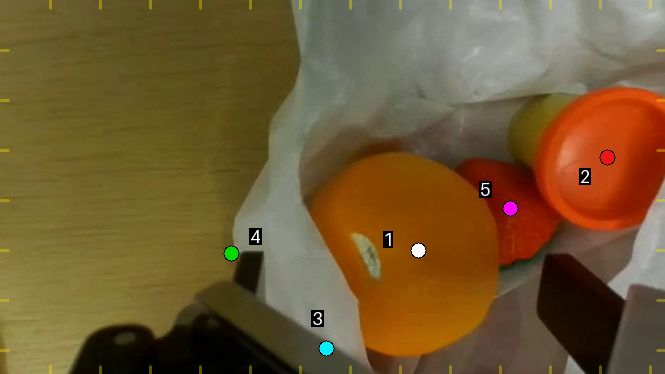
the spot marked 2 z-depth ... 0.190 m
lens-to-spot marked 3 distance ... 0.094 m
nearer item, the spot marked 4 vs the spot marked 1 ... the spot marked 1
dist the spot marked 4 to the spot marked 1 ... 0.106 m
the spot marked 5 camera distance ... 0.213 m
